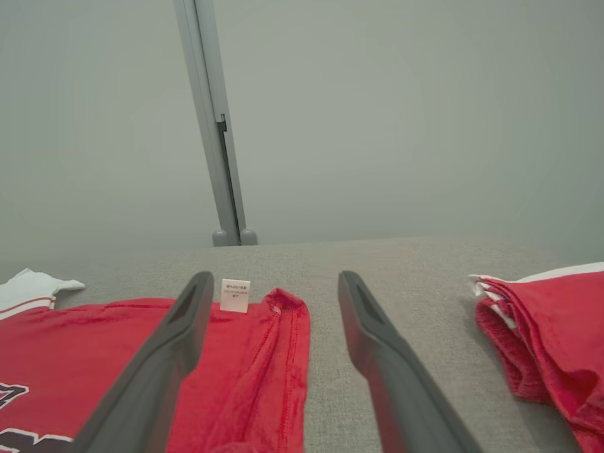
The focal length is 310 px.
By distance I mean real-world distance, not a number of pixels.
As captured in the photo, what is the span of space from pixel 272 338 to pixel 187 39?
0.60 metres

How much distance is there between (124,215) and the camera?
74.9 centimetres

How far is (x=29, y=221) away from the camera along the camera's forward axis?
750mm

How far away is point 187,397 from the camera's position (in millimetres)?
206

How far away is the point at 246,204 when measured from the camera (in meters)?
0.74

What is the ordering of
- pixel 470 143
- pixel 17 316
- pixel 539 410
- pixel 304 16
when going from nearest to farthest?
pixel 539 410 < pixel 17 316 < pixel 304 16 < pixel 470 143

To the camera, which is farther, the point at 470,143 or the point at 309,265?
the point at 470,143

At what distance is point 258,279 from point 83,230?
67.5cm

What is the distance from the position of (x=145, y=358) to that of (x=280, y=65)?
0.65 meters

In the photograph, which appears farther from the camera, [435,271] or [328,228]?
[328,228]

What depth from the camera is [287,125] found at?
0.66 metres

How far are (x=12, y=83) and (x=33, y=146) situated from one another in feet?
0.45

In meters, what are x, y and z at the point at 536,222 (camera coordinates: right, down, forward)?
(0.538, -0.008, 0.763)

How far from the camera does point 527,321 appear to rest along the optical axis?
0.21m

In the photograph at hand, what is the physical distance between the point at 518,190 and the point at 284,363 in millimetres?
719

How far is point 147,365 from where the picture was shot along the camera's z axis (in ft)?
0.21

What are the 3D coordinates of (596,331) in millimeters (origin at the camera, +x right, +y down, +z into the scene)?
(177, 64, 193)

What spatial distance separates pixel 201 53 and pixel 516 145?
2.183 feet

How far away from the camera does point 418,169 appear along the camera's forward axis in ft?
2.32

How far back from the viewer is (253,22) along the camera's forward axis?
58.6 cm

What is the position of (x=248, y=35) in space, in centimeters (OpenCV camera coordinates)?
(-10.3, -35.7, 59.5)

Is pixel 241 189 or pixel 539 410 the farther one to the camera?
pixel 241 189

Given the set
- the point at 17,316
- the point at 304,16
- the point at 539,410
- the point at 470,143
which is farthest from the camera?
the point at 470,143
